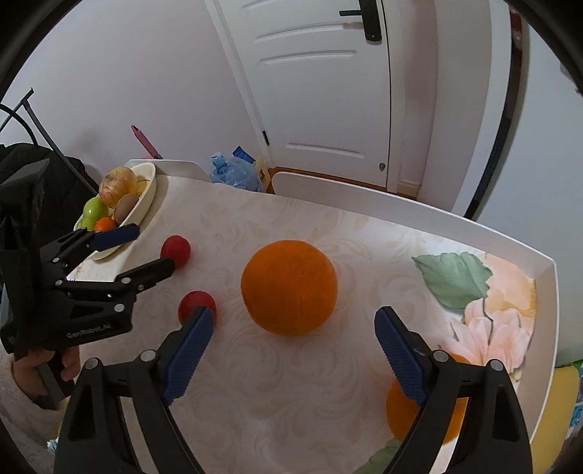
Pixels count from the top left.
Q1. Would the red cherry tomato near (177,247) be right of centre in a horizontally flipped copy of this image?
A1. Yes

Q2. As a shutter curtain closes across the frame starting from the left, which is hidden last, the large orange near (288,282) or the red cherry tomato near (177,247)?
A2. The large orange

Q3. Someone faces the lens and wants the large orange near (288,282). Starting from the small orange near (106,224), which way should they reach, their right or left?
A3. Left

